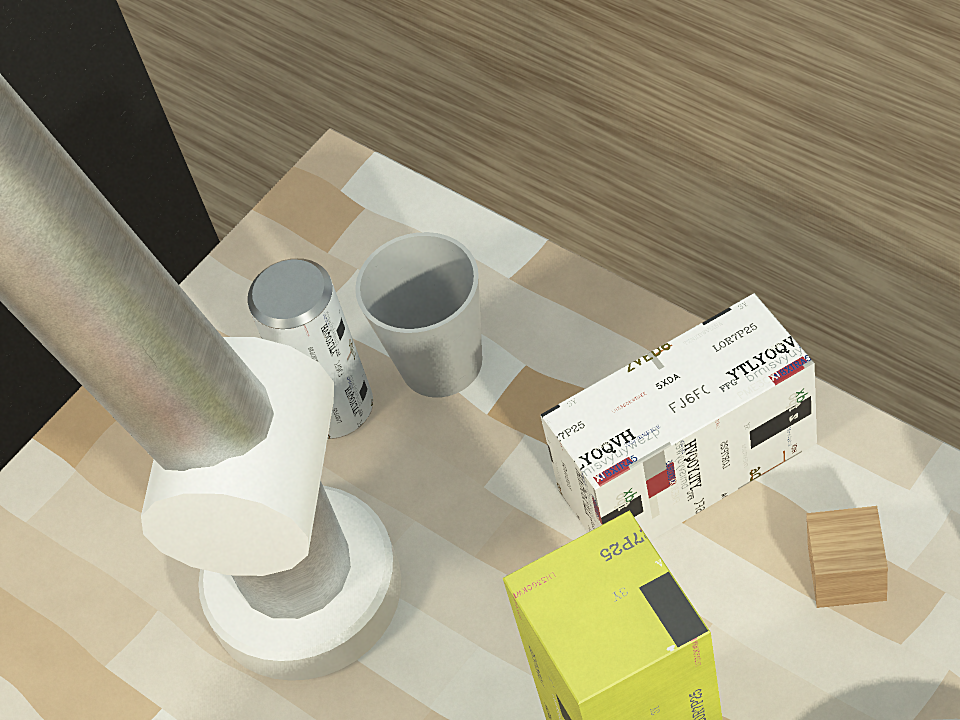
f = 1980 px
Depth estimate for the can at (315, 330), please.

1.20 m

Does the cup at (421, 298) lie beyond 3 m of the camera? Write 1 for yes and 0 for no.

0

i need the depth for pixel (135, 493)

1.30 m

